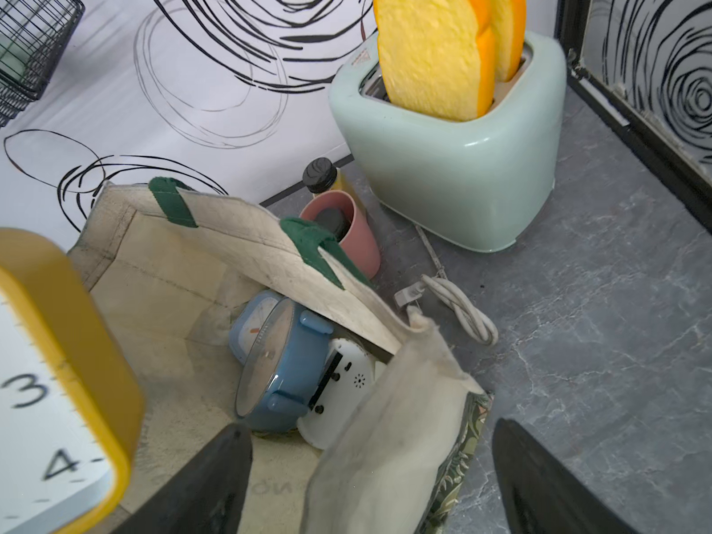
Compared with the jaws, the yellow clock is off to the left.
